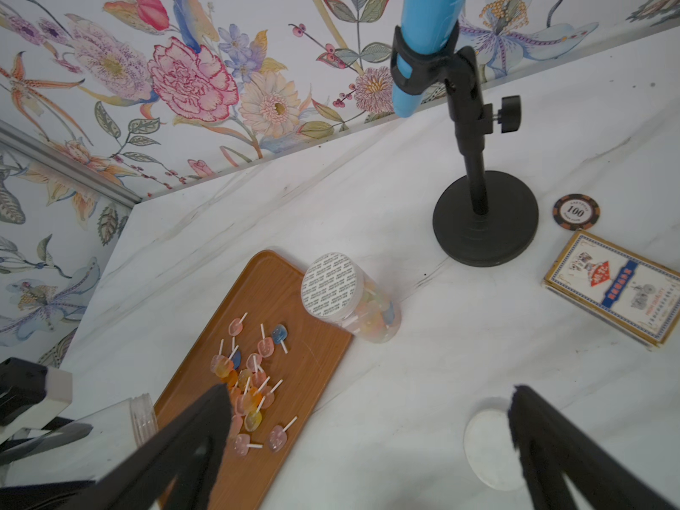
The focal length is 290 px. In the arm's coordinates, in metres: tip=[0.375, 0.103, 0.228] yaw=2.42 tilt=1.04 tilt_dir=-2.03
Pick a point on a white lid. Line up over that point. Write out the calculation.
White lid: at (488, 446)
Where the gripper would land: (463, 417)
Offset right in the picture ≈ 0.019 m
Offset up in the picture ≈ -0.020 m
Picture right, in the arm's axes = (cos(yaw), sin(yaw)) = (cos(2.42), sin(2.42)) = (-0.751, 0.661)
Picture up, in the arm's axes = (-sin(yaw), cos(yaw)) = (-0.661, -0.751)
Move = offset right · picture right + offset up · picture up = 0.019 · (-0.751, 0.661) + (-0.020) · (-0.661, -0.751) = (-0.001, 0.028) m
Target = tip + move = (0.375, 0.103) + (-0.001, 0.028) = (0.374, 0.131) m
Distance to move = √((-0.001)² + 0.028²) = 0.028 m
Lined up before moving (within 0.02 m)? 0.028 ≥ 0.02, so no
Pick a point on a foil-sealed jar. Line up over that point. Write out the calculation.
Foil-sealed jar: at (330, 287)
Where the gripper would land: (463, 417)
Offset right in the picture ≈ -0.077 m
Offset up in the picture ≈ 0.085 m
Picture right, in the arm's axes = (cos(yaw), sin(yaw)) = (cos(2.42), sin(2.42)) = (-0.751, 0.661)
Picture up, in the arm's axes = (-sin(yaw), cos(yaw)) = (-0.661, -0.751)
Move = offset right · picture right + offset up · picture up = -0.077 · (-0.751, 0.661) + 0.085 · (-0.661, -0.751) = (0.002, -0.115) m
Target = tip + move = (0.375, 0.103) + (0.002, -0.115) = (0.377, -0.012) m
Distance to move = √(0.002² + (-0.115)²) = 0.115 m
Lined up before moving (within 0.02 m)? 0.115 ≥ 0.02, so no
